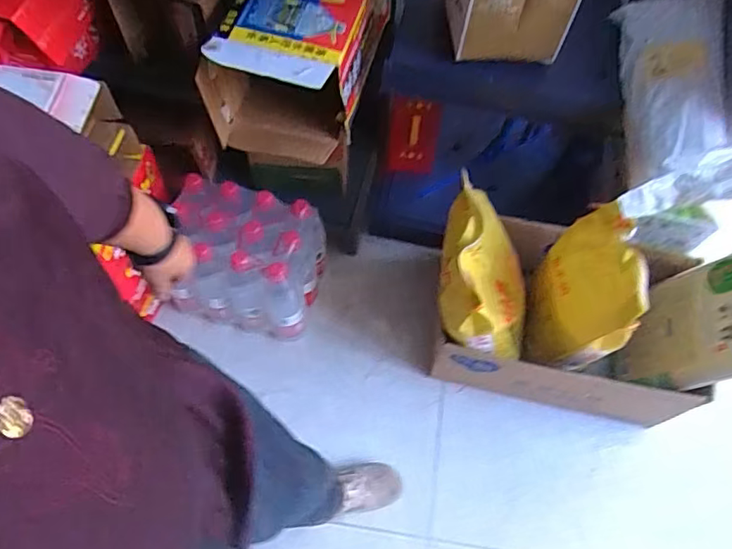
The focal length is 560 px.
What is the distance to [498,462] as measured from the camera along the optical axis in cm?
129.5

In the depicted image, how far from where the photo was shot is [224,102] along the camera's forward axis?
105.2cm

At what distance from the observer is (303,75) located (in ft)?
2.855

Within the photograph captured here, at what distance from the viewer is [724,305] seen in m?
1.145

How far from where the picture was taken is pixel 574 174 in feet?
5.270

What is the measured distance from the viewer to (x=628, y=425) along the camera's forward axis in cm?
135.2

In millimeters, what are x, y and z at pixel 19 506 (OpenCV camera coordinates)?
(-109, 73, 175)

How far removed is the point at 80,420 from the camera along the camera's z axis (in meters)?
0.202

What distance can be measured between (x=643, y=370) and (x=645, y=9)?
0.754 m

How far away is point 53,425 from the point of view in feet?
0.626

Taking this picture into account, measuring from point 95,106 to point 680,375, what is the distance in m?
1.295

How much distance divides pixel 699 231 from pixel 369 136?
2.724ft

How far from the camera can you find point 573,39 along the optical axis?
3.578 feet

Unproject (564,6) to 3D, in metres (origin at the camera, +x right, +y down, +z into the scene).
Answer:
(0.327, -0.440, 0.923)

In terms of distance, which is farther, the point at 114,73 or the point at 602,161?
the point at 602,161

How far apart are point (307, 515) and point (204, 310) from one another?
1.952 ft

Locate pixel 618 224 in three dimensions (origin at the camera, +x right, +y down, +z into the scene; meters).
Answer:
(0.466, -0.093, 1.034)

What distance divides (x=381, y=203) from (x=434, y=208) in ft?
0.486

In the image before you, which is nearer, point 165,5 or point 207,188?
point 165,5

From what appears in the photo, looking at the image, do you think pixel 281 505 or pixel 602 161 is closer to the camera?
pixel 281 505

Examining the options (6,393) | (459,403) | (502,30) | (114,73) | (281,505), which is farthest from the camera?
(459,403)

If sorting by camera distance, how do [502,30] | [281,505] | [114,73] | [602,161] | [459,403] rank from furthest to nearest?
1. [602,161]
2. [459,403]
3. [114,73]
4. [502,30]
5. [281,505]

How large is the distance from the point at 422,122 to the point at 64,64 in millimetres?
835
